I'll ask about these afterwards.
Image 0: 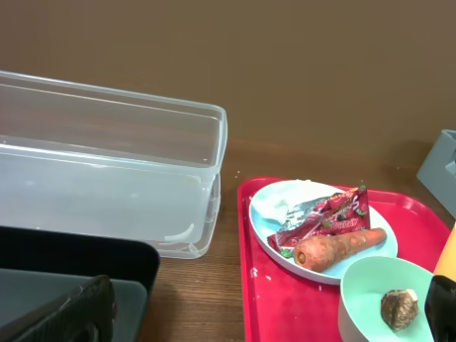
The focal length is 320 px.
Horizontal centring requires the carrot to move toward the left.
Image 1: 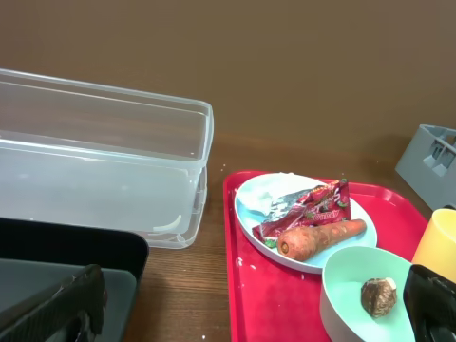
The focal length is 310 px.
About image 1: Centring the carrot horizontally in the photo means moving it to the left.
